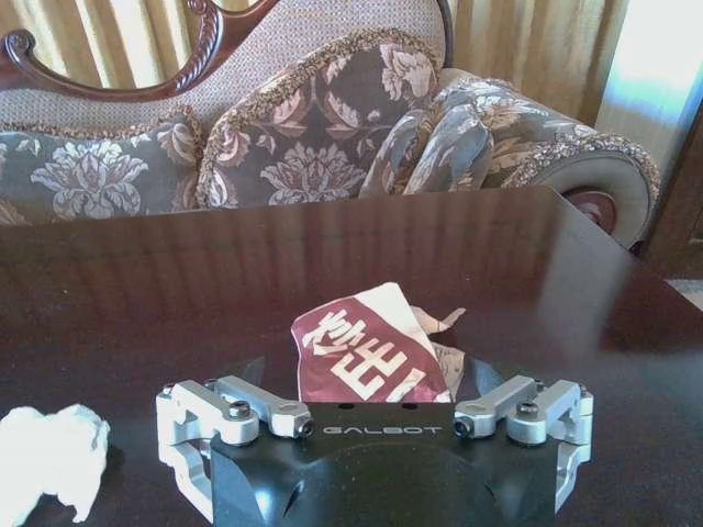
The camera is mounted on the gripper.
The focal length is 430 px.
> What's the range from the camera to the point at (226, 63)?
About 4.6 feet.
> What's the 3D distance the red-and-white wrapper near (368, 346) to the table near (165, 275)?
About 0.6 feet.
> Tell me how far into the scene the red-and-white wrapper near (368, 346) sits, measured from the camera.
About 0.9 feet.
